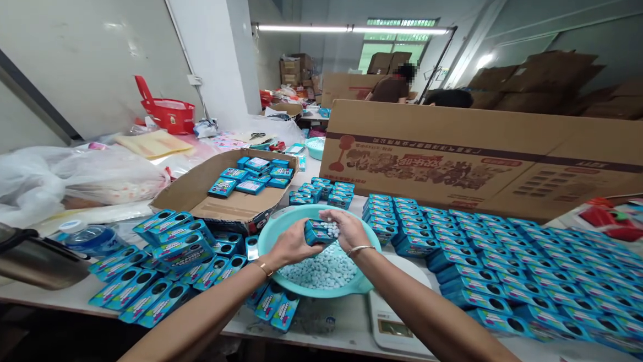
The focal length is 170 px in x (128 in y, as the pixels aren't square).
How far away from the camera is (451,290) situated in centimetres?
47.0

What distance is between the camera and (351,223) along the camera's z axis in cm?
37.1

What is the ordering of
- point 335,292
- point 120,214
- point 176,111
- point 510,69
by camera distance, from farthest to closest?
1. point 510,69
2. point 176,111
3. point 120,214
4. point 335,292

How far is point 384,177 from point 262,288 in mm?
633

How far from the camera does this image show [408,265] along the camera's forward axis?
49.9 cm

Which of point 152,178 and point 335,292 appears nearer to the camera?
point 335,292

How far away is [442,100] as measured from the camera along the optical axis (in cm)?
111.3

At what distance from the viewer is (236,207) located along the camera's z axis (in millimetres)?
682

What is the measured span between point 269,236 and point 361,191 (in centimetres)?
51.2

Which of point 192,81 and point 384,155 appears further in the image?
point 192,81

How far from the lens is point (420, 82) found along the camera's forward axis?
5.93 metres

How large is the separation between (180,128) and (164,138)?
11.8cm

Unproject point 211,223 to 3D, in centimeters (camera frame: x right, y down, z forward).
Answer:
(-29.0, 14.9, 43.3)

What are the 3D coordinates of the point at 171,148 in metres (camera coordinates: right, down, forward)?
(-0.794, -0.229, 0.844)

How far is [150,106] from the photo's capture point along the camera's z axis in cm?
84.1

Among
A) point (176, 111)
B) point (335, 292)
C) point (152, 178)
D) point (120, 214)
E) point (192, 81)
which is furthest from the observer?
point (192, 81)

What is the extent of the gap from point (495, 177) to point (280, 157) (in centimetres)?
87.1

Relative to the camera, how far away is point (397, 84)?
2.01 meters

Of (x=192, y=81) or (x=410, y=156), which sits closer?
(x=410, y=156)

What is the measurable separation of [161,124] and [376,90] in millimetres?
2150

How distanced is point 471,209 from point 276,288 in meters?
0.88

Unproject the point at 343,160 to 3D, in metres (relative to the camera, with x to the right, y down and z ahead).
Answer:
(0.088, -0.112, 0.715)

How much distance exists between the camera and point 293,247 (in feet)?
1.20
